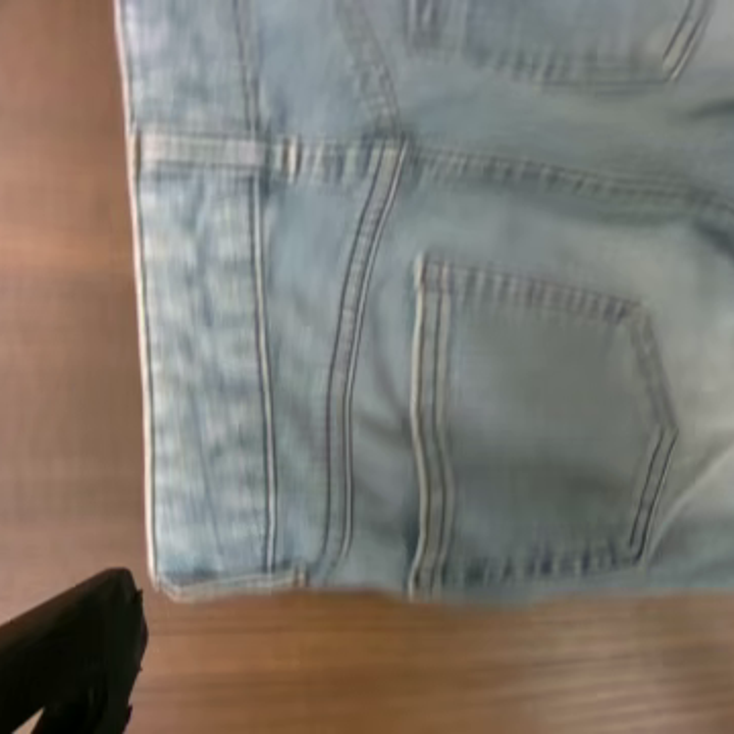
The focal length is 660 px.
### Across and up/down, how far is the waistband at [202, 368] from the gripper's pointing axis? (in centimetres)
left: 9.7, then down: 3.4

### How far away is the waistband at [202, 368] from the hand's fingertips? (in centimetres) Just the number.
18.0

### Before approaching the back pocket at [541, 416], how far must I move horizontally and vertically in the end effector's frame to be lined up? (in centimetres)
right: 3.2, then down: 7.4

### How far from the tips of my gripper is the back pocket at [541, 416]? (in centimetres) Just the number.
19.7

